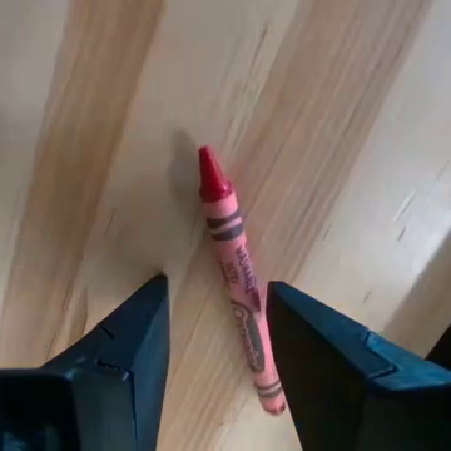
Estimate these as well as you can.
(1) Find the offset of the red crayon at <238, 278> from the fingertip point, expressed in the gripper frame. Don't use digits.
Solution: Right: two millimetres, up: four millimetres, forward: one millimetre.
